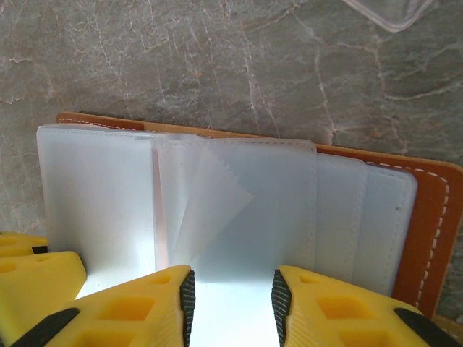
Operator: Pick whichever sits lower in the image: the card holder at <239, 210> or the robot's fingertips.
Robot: The robot's fingertips are lower in the image.
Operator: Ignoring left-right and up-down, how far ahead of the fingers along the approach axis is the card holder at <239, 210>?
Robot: That'd be 0.006 m.
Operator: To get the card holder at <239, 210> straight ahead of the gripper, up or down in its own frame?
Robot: Move up.
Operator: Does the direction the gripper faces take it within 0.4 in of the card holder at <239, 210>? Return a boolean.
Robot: false
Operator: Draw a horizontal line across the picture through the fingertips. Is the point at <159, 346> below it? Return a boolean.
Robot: True.
